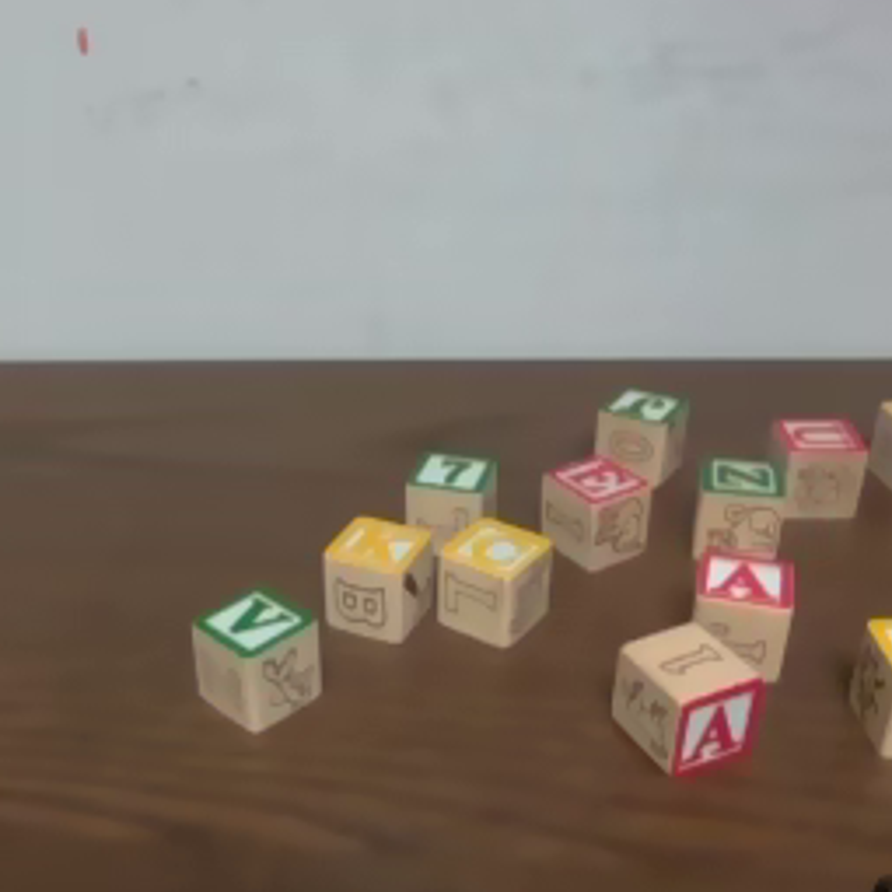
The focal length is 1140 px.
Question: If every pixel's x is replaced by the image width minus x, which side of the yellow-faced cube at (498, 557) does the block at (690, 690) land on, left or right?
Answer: left

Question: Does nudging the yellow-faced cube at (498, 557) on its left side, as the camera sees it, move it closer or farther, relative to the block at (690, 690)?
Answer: closer

